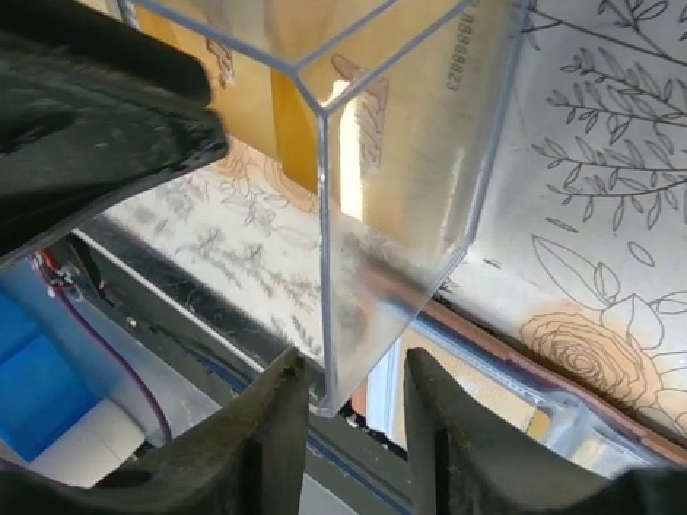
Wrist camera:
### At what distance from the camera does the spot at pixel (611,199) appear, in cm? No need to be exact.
approximately 13cm

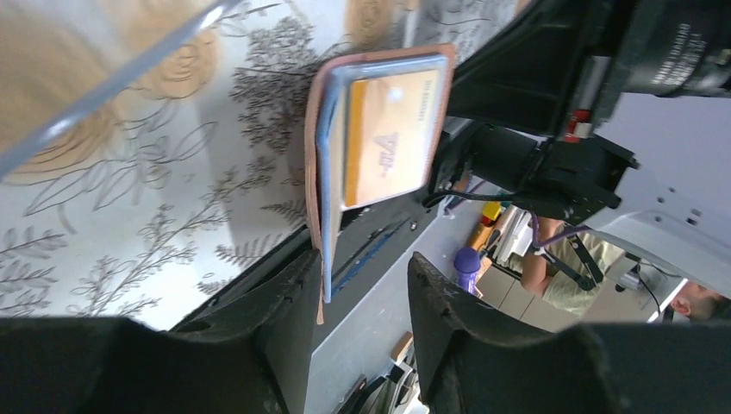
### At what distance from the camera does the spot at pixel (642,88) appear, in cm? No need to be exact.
approximately 20cm

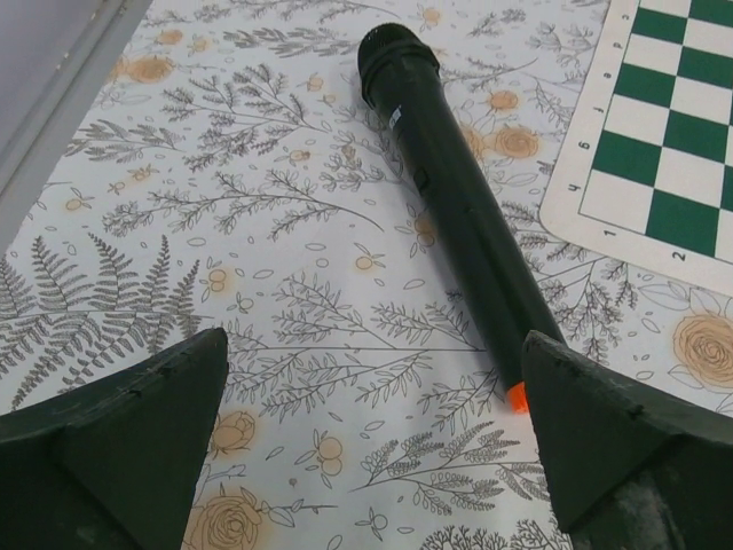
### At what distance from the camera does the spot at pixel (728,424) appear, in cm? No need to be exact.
approximately 8cm

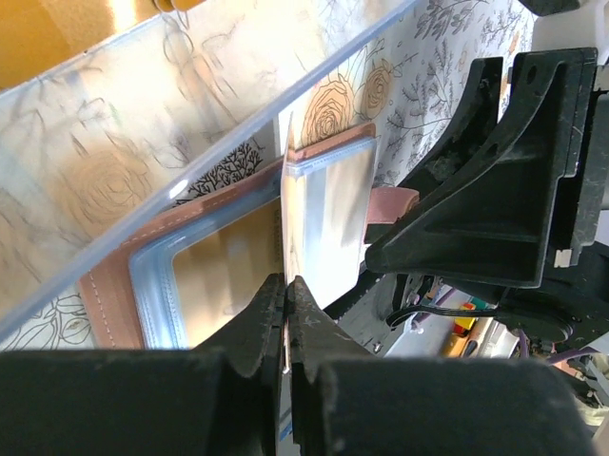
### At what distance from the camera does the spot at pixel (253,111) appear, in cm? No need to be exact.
approximately 14cm

